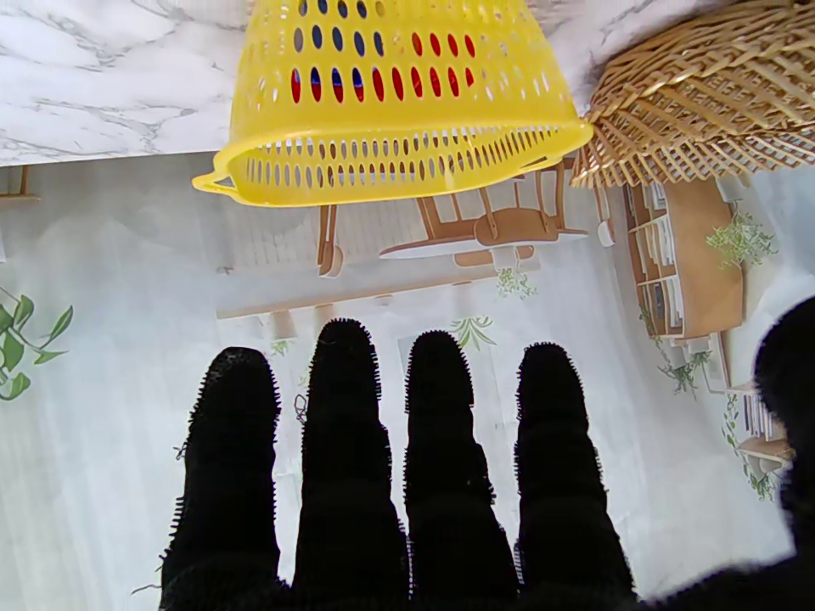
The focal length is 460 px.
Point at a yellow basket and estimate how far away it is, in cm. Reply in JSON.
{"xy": [405, 103], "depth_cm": 16.0}
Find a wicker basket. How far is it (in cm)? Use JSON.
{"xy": [786, 83], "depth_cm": 23.1}
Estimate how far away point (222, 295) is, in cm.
60.7
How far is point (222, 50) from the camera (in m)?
0.23
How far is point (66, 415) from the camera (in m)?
0.54
